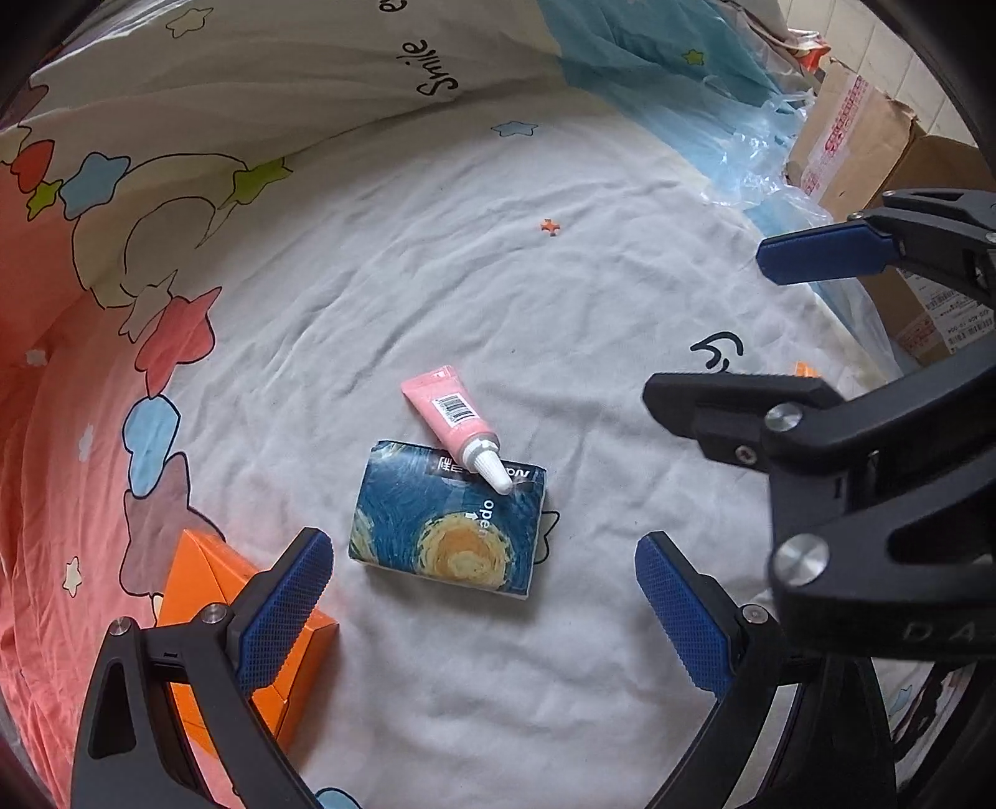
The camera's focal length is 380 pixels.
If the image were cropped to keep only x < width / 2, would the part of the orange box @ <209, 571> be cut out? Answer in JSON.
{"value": "no"}

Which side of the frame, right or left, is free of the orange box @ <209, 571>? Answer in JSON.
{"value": "right"}

